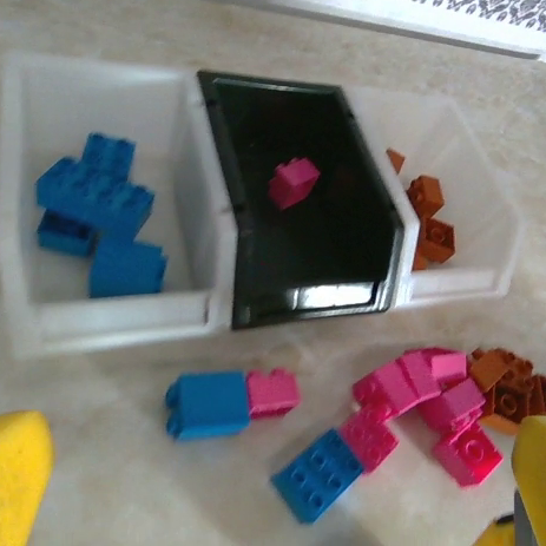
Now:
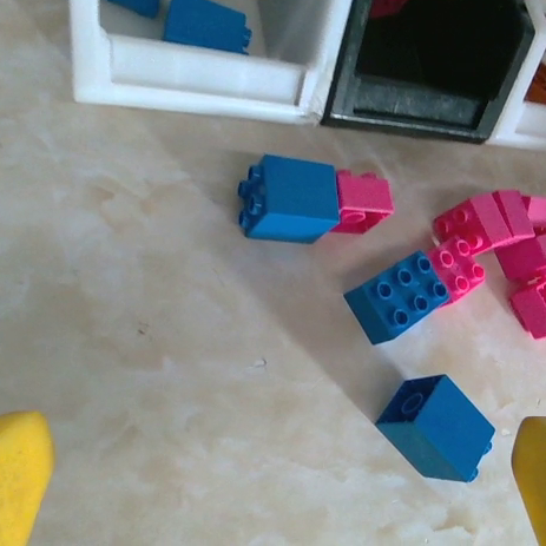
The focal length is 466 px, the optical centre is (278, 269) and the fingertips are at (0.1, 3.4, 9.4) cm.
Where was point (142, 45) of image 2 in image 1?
[66, 309]
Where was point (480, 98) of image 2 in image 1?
[373, 279]
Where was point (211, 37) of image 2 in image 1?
[131, 276]
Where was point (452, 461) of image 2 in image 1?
out of view
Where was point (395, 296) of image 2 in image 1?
[310, 480]
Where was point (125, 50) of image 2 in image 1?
[53, 316]
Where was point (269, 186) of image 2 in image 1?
[184, 404]
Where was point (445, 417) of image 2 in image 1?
out of view
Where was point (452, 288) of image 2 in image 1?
[366, 460]
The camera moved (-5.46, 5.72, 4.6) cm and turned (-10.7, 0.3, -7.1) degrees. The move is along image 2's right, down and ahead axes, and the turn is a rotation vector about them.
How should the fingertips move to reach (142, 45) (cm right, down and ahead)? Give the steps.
Same point in image 1: (66, 309)
Lens distortion: small
Without the rotation = (66, 309) rotated by (10.7, -0.3, 7.1) degrees = (64, 195)
Shift in y = 195 − 45 = 150 px
Pixels from centre = 195 − 269 = -74 px
Depth = (focal length × move down − pixels from centre × move ahead) ÷ shift = (466 × 5.72 − (-74) × 4.6) ÷ 150 = (2665.52 − (-340.4)) ÷ 150 = 3005.92 ÷ 150 = 20.0 cm
Right of the camera ≈ -6.0 cm
Down from the camera ≈ -9.8 cm
From the fingertips = (right, down, depth) − fingertips = (-6.0, -9.8, 20.0) − (0.1, 3.4, 9.4) = (-6.1, -13.2, 10.6) cm
Between the fingers? no
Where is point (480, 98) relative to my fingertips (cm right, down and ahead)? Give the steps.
Same point in image 1: (373, 279)
Lens distortion: small
Without the rotation = (373, 279) rotated by (10.7, -0.3, 7.1) degrees = (375, 203)
Shift in x = 375 − 480 = -105 px
Pixels from centre = 375 − 278 = 97 px
Depth = (focal length × move right − pixels from centre × move ahead) ÷ shift = (466 × (-5.46) − 97 × 4.6) ÷ (-105) = (-2544.36 − 446.2) ÷ (-105) = -2990.56 ÷ (-105) = 28.5 cm
Right of the camera ≈ 12.5 cm
Down from the camera ≈ -10.6 cm
From the fingertips = (right, down, depth) − fingertips = (12.5, -10.6, 28.5) − (0.1, 3.4, 9.4) = (12.4, -14.0, 19.1) cm
Between the fingers? no
